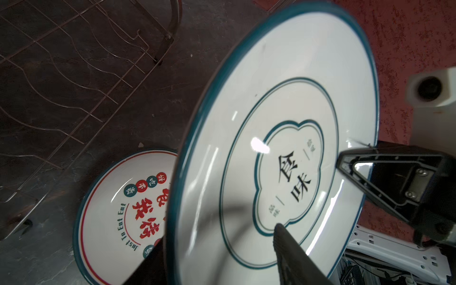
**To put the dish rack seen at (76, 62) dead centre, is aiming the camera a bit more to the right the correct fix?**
no

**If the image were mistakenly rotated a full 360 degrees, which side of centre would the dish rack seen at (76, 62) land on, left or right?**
left

